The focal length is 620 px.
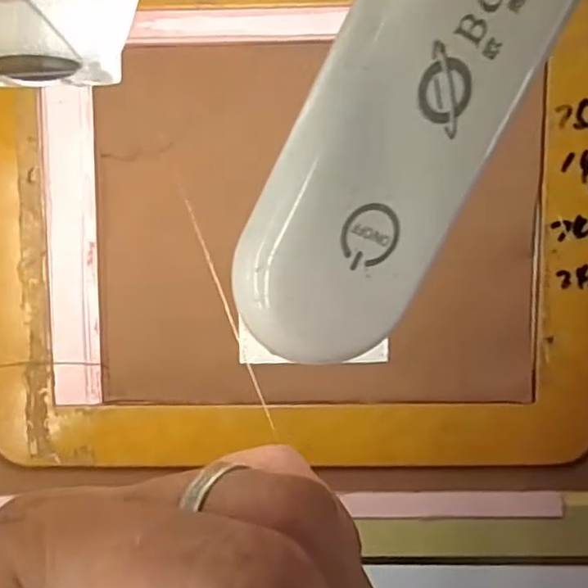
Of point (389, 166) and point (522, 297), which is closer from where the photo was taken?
point (389, 166)

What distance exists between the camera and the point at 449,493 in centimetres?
26.7

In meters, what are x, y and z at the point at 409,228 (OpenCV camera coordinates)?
(0.016, -0.009, 0.092)

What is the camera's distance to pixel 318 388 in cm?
25.5

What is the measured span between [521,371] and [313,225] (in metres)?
0.193

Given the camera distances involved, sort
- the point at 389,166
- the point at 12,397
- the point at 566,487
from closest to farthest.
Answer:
the point at 389,166, the point at 12,397, the point at 566,487

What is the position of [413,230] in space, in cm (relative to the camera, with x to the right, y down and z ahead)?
(1.7, -0.9, 9.3)

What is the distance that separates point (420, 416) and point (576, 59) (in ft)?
0.477

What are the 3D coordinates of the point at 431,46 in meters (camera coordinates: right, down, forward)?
(0.018, -0.032, 0.084)

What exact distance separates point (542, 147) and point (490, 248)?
0.042 m

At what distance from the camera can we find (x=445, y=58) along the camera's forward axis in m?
0.085

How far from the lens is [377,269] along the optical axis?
0.302 feet

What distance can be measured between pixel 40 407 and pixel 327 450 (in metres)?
0.115

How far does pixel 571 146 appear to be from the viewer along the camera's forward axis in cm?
24.7

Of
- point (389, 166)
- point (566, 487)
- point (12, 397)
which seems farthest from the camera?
point (566, 487)

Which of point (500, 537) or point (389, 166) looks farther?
point (500, 537)

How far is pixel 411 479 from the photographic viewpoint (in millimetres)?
263

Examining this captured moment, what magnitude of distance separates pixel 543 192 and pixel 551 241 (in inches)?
0.75

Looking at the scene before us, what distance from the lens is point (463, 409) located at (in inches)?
10.07

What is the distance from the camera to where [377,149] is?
86 millimetres

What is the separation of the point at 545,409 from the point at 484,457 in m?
0.030

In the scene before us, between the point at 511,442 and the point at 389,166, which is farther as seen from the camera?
the point at 511,442

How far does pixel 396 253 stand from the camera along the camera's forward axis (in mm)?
93
